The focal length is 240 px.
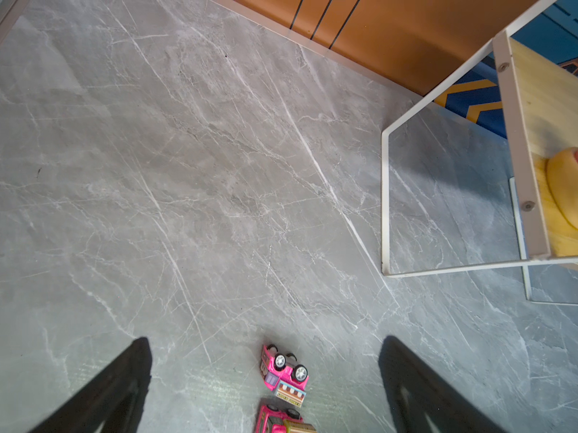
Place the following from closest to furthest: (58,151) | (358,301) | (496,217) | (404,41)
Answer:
(58,151) → (358,301) → (404,41) → (496,217)

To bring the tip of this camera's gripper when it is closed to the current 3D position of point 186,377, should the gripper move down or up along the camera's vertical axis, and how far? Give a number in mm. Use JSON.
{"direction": "down", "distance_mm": 90}

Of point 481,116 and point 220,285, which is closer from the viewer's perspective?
point 220,285

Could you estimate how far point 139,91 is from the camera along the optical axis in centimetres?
25.7

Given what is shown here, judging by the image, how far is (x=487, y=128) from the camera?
0.53 m

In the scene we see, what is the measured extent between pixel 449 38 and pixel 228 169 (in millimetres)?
386

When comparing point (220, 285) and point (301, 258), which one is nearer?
point (220, 285)

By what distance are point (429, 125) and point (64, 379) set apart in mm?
563

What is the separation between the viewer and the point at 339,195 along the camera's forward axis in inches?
13.04

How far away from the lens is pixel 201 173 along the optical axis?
26.5cm

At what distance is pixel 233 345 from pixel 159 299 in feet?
0.27

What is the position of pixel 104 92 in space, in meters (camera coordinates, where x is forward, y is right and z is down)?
(0.242, -0.199, -0.126)

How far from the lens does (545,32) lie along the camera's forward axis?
0.37 metres

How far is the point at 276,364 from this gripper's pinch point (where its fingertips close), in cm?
15.3

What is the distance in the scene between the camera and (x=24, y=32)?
22.4 centimetres

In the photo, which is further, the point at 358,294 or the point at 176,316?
the point at 358,294

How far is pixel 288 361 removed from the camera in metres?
0.24

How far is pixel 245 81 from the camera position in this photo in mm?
313

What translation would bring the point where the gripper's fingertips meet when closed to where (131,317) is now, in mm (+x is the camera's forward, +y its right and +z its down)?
(117, -135, 37)

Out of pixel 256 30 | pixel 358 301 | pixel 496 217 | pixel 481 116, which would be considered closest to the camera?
pixel 358 301

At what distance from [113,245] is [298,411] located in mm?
239

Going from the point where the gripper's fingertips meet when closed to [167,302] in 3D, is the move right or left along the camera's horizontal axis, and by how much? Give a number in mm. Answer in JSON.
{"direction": "left", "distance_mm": 108}

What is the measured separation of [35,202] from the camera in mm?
199

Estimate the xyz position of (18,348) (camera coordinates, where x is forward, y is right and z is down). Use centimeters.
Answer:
(17.7, -21.7, 9.9)

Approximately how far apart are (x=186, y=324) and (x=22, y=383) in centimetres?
12.5

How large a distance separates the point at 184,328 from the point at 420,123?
0.45 meters

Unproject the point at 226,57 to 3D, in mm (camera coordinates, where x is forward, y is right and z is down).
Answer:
(311, -84, -197)
